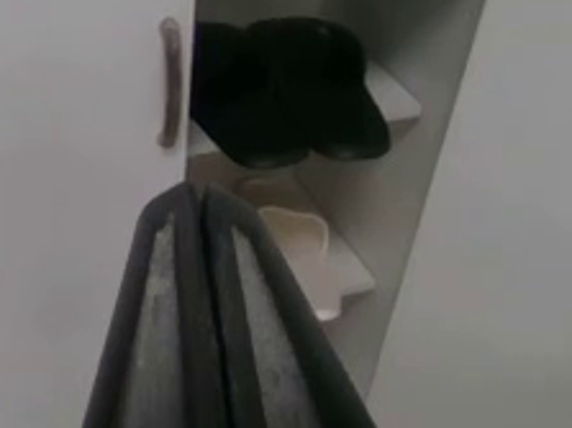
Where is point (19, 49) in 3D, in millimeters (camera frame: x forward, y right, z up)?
(419, -138, 85)

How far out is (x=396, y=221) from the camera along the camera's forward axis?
0.718 m

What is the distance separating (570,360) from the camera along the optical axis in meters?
0.706

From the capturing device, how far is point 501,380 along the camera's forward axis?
0.741m

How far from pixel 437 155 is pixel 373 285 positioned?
0.174 metres

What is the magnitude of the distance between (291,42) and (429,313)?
25.0 cm

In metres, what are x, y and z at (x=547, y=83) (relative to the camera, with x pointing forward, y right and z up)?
(0.588, 0.163, 0.084)

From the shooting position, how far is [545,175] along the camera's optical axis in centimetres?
62.6

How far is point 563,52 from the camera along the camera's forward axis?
0.572 metres

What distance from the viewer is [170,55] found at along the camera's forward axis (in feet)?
1.513

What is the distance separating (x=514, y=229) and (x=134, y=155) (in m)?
0.303

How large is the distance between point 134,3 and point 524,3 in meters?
0.256

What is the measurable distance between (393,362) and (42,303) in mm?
351

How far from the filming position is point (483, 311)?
70.8 centimetres

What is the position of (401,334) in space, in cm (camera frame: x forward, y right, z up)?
(74.7, 9.3, -10.3)

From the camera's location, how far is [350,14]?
0.762 metres

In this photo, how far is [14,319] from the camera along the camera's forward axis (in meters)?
0.531

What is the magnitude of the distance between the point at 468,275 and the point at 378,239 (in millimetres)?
92
